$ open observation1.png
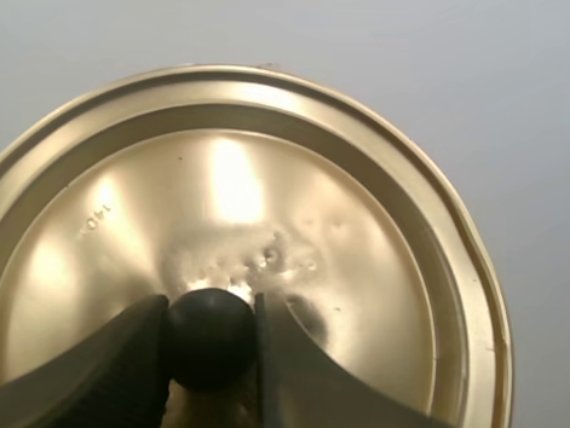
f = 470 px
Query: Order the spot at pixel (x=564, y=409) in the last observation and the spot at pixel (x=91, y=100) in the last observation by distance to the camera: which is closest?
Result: spot at pixel (x=91, y=100) in the last observation
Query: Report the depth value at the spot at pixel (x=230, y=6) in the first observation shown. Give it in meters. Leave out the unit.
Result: 0.360
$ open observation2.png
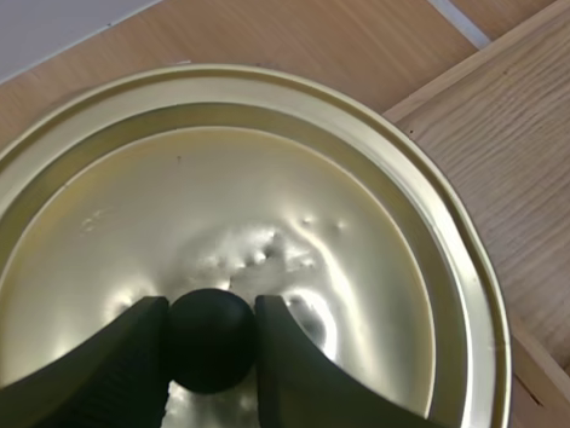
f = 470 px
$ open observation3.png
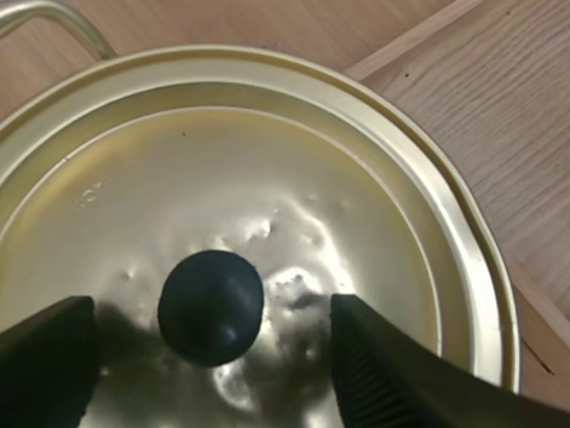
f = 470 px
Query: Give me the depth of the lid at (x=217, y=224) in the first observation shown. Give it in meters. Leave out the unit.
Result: 0.155
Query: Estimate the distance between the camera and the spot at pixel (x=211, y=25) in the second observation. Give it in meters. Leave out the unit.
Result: 0.287
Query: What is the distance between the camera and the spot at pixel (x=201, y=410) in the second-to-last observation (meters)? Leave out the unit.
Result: 0.136
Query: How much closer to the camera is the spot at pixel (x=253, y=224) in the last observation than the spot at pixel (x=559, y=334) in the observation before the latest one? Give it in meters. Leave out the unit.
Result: 0.100
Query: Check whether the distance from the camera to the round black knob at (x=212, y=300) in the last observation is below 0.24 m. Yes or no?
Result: Yes
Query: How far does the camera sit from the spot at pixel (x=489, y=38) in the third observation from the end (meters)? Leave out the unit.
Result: 0.392
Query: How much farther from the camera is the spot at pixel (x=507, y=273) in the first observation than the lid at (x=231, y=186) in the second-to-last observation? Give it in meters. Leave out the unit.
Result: 0.262
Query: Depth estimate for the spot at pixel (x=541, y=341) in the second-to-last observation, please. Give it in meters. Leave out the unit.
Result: 0.237
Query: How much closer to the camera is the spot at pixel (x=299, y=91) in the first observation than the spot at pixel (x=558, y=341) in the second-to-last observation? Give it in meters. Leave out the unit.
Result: 0.078
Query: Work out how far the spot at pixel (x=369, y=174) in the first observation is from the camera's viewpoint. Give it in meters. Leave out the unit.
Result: 0.160
